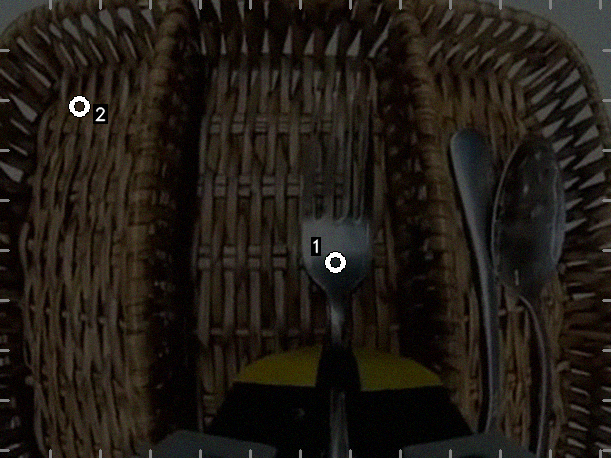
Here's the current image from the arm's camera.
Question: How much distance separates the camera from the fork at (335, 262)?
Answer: about 12.5 cm

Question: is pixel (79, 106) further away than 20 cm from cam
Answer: no

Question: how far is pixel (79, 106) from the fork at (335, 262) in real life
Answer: about 13.5 cm

